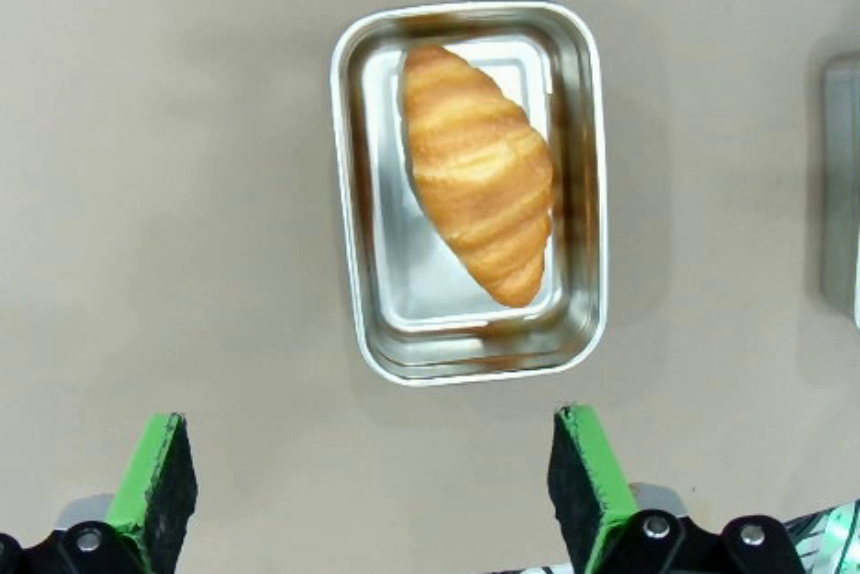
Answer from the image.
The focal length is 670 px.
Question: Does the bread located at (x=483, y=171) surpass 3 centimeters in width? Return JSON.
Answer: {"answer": true}

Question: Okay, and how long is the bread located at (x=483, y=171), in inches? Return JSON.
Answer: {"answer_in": 5.1}

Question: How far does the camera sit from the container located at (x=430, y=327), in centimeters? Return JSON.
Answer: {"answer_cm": 38.5}

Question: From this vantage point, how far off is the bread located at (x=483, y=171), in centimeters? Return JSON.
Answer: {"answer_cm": 31.4}

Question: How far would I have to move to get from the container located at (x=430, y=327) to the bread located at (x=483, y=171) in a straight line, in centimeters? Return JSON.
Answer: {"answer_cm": 11.1}

